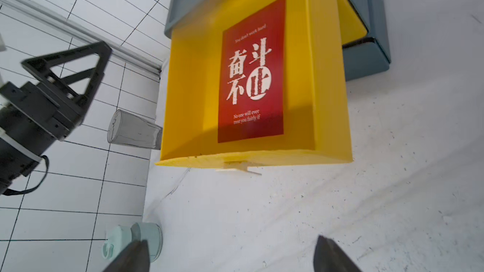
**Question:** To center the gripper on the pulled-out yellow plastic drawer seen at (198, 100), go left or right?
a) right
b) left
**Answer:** b

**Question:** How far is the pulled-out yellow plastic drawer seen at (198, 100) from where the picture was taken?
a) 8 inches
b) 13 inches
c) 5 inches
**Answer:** b

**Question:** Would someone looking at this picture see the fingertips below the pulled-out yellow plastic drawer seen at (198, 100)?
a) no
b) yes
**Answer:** b

